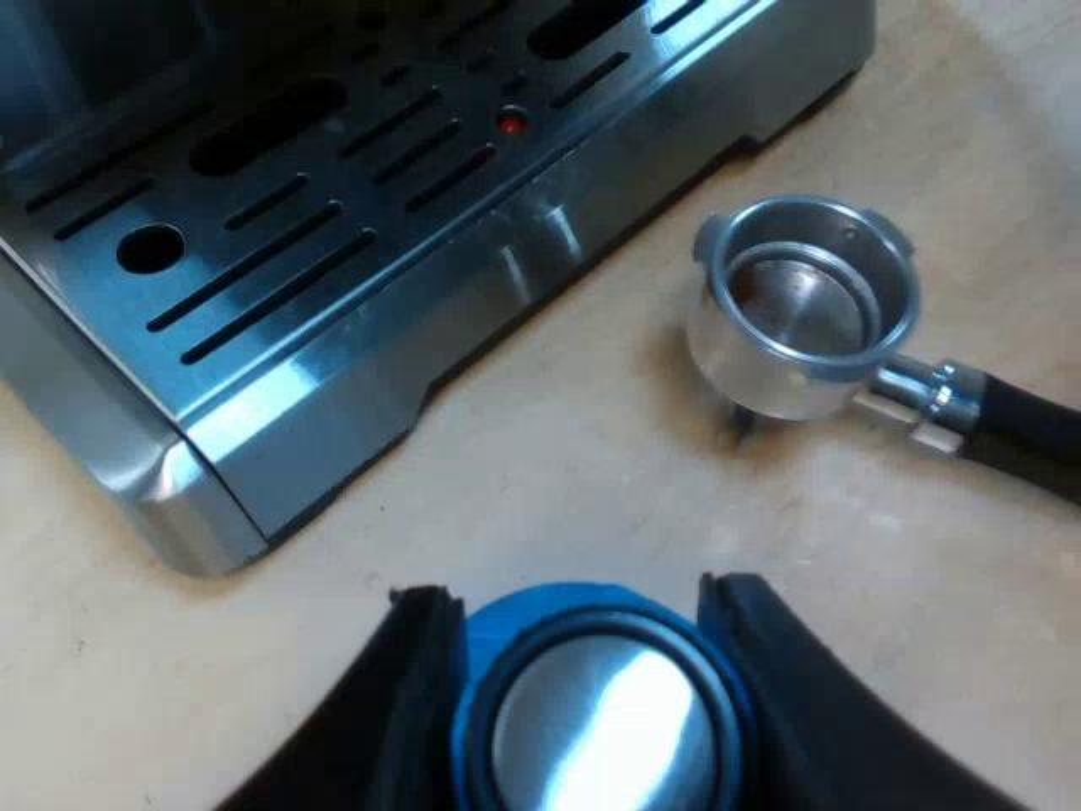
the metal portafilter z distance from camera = 30.0 centimeters
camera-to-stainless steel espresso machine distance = 29.5 centimeters
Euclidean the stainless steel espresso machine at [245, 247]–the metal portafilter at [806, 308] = 16.3 centimeters
